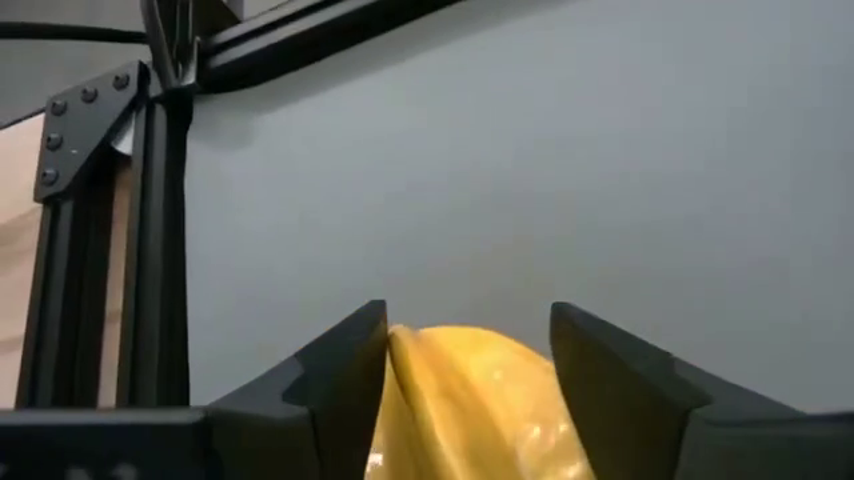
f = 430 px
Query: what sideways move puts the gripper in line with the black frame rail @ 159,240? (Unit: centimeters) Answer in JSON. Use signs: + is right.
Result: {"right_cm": -12.8}
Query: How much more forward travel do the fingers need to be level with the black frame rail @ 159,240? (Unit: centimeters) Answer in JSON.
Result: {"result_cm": 7.8}
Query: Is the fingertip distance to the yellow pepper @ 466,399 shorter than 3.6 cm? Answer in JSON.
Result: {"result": true}
